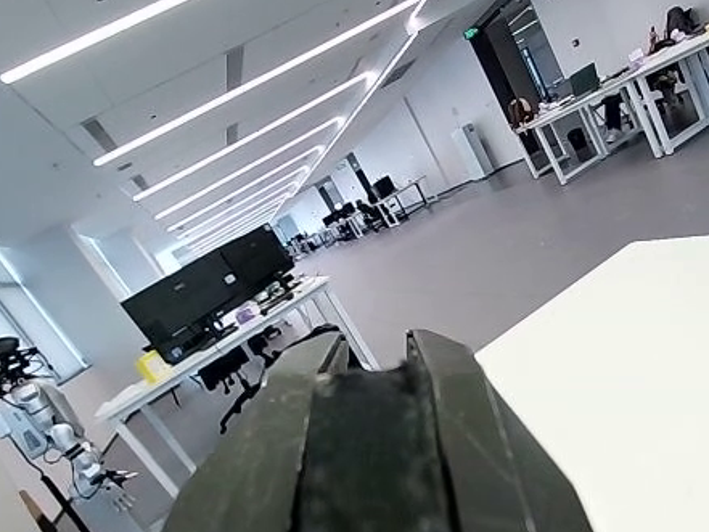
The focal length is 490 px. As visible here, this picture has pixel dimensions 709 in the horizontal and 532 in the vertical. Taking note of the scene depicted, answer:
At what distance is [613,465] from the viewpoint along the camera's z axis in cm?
33.8

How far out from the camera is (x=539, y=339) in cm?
60.0

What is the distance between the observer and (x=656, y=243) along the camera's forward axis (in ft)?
2.172

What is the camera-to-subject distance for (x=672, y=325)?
466mm

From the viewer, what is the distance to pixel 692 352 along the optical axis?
41.0 cm

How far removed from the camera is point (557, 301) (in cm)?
67.1
